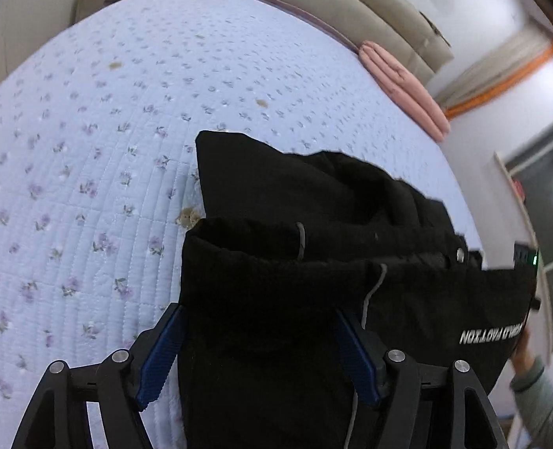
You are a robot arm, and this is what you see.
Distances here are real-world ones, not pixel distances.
Prompt: What's the spatial distance between point (386, 141) and point (144, 106)?
Response: 559 mm

Prompt: For this image, determine the depth of point (144, 106).
Response: 221 mm

Prompt: Verify: point (197, 414) has smaller depth from the camera than point (182, 201).
Response: yes

Prompt: Length of the straight line joining point (197, 414) and point (182, 201)?
Response: 167 mm

Prompt: How far is point (160, 140) from me, looking through this camera?
Response: 213 mm

Prompt: Using depth, how far is point (391, 146) from point (282, 207)?
Response: 520 mm

